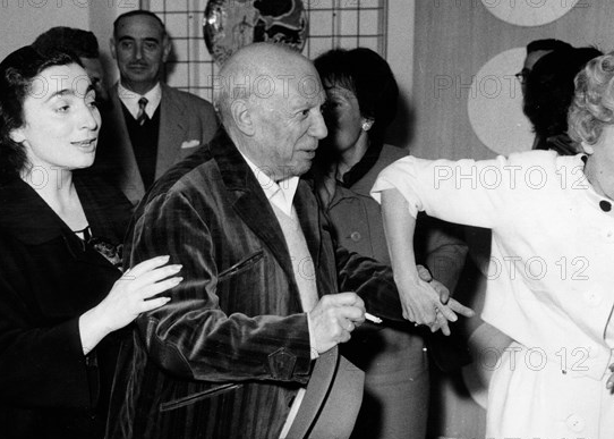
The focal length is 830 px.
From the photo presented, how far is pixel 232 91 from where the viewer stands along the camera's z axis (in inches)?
65.4

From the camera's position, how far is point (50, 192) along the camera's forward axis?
1722mm

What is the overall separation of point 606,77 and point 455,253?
0.87 metres

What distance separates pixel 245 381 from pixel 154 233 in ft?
1.09

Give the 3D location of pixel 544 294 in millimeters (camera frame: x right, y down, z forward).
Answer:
(469, 148, 1631)

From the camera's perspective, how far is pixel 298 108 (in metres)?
1.66

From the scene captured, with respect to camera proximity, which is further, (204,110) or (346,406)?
(204,110)

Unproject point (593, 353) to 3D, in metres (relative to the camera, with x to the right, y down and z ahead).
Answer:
(0.56, 0.26, 1.60)

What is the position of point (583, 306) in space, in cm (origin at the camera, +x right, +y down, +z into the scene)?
(53, 17, 159)

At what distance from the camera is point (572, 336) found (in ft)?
5.31

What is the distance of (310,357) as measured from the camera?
1.45 metres

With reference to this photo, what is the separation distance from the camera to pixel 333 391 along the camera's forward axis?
1537mm

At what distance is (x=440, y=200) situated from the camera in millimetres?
1673

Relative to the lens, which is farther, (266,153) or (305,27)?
(305,27)

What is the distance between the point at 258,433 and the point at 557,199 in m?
0.73

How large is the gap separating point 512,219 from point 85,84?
93cm

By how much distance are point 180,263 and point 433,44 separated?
88.3 inches

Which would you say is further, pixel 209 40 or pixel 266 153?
pixel 209 40

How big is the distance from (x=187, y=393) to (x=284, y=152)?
508mm

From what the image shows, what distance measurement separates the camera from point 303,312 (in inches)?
61.6

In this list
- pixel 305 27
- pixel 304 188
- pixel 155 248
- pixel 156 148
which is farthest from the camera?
pixel 305 27

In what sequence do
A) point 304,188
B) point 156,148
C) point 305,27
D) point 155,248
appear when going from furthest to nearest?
point 305,27
point 156,148
point 304,188
point 155,248

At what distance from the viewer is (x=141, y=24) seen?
329 cm
